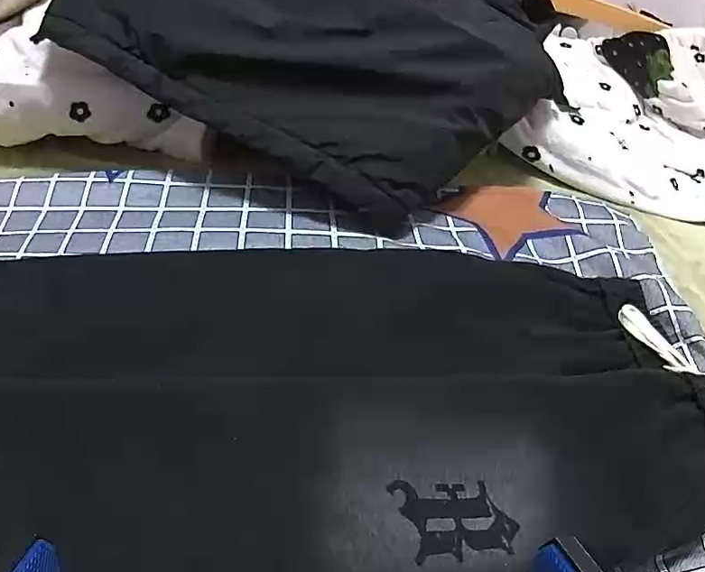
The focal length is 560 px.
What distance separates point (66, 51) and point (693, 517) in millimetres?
739

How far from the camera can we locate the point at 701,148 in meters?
0.882

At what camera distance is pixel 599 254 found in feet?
1.800

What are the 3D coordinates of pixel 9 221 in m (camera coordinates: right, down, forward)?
(-0.350, -0.080, 0.497)

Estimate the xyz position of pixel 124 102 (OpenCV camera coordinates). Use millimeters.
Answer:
(-254, -221, 581)

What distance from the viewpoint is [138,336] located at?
385mm

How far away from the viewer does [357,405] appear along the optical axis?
0.332 metres

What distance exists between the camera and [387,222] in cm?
53.3

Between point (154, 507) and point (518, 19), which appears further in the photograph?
point (518, 19)

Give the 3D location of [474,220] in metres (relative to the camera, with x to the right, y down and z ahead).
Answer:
(0.132, -0.073, 0.593)

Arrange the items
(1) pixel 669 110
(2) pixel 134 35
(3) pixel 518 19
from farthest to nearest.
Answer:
(1) pixel 669 110
(3) pixel 518 19
(2) pixel 134 35

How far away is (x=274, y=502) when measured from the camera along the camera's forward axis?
0.274 meters

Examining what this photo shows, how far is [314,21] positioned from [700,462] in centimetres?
51.9

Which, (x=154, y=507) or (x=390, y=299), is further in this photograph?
(x=390, y=299)

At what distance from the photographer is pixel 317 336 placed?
407 millimetres

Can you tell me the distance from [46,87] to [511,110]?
20.70 inches

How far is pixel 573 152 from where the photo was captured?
726 mm

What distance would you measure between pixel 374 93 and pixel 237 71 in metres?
0.135

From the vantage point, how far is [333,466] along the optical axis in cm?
29.5

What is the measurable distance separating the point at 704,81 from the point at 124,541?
1.197m

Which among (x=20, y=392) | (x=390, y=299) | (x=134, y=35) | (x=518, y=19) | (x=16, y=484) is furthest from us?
(x=518, y=19)

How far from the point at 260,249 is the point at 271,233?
0.045 meters

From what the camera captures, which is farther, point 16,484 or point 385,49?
point 385,49
